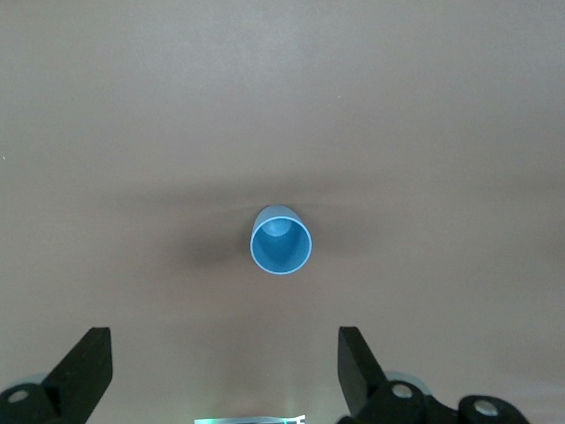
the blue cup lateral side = right
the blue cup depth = 22.7 in
